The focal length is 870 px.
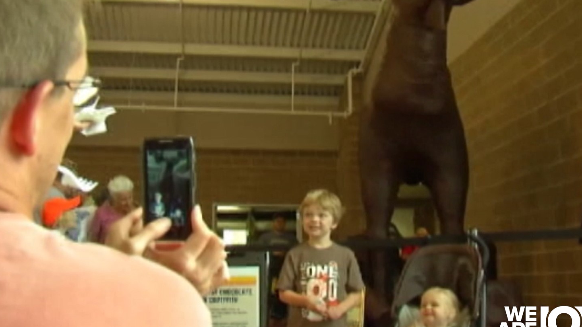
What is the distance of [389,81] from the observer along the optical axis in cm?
469

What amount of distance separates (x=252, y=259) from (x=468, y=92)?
3598 millimetres

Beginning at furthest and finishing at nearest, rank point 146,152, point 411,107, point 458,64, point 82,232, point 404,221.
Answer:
1. point 404,221
2. point 458,64
3. point 411,107
4. point 82,232
5. point 146,152

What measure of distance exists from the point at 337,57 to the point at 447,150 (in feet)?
17.4

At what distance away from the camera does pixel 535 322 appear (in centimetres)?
501

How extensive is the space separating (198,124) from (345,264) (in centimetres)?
734

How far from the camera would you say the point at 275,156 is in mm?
10918

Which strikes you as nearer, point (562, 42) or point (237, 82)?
point (562, 42)

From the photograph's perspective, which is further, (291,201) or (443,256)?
(291,201)

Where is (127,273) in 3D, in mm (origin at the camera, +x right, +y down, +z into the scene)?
(-138, 93, 740)

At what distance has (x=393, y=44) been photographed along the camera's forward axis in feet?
15.5

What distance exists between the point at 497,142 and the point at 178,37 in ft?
15.0

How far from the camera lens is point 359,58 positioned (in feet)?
32.3

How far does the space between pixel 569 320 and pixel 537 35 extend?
1.74 meters

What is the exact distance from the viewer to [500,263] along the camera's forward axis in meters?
5.98

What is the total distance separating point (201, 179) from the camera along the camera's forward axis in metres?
10.8

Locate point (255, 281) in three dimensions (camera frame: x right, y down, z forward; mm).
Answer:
(-149, 490, 3612)

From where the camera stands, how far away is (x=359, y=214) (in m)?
9.26

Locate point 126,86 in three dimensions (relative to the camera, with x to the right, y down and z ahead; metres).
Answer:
(-2.04, -0.96, 10.78)

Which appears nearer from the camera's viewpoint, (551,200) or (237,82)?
(551,200)

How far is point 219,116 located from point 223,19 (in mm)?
1844

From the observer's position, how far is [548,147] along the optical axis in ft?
17.0

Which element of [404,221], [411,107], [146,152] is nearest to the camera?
[146,152]
